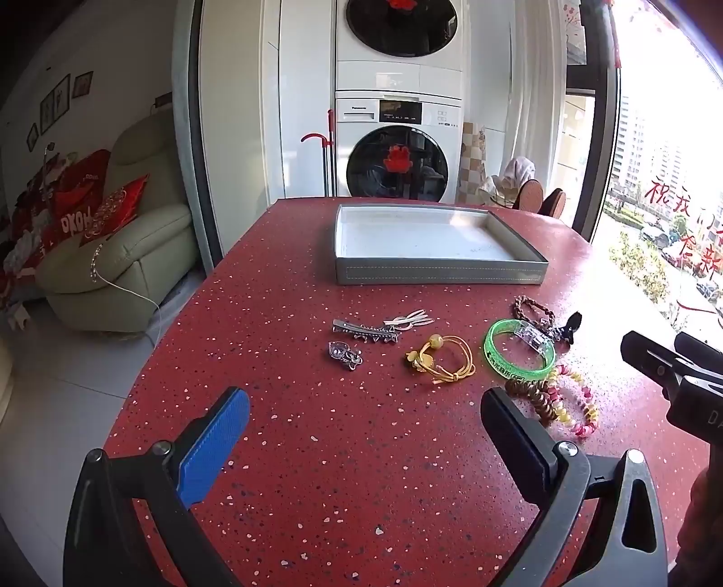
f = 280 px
Query: I wonder if the spot at pixel (157, 153) is further away from the camera than the spot at pixel (477, 424).
Result: Yes
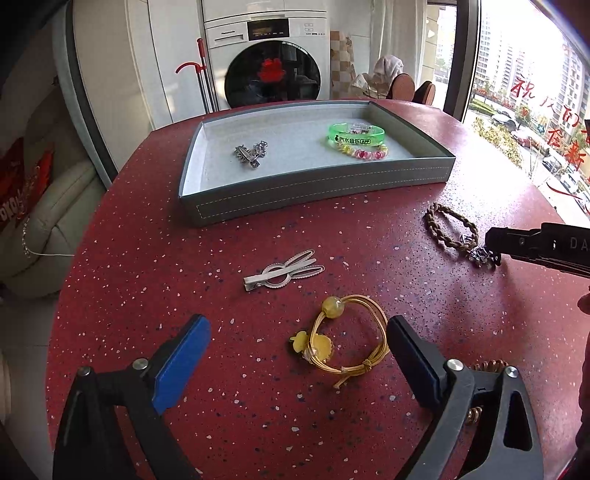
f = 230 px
Query: I wonder if the spot at pixel (284, 343) is further away from the camera than the spot at pixel (379, 252).
Result: No
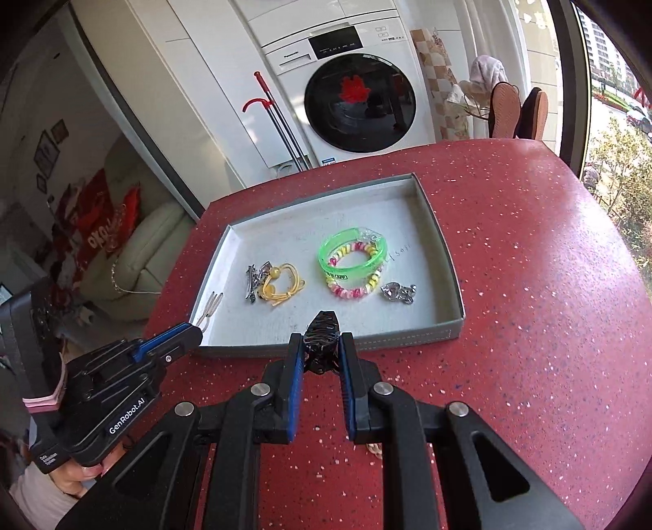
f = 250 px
Query: I wonder if the spot at pixel (397, 334) is further away from the camera than the spot at pixel (517, 156).
Result: No
